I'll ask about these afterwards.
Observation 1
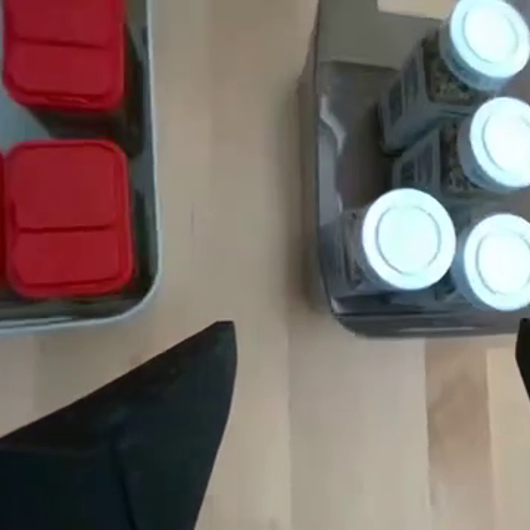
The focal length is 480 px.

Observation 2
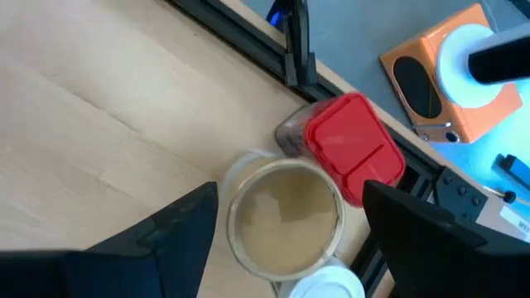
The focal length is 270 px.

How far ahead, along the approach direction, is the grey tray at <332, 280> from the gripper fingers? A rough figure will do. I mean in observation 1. 13 centimetres.
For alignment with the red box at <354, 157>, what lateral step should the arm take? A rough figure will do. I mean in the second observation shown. Right: 5 centimetres.
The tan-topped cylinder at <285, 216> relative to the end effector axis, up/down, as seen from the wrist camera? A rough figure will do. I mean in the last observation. Down: 2 centimetres.
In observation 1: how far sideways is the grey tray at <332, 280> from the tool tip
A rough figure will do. Left: 1 centimetre.
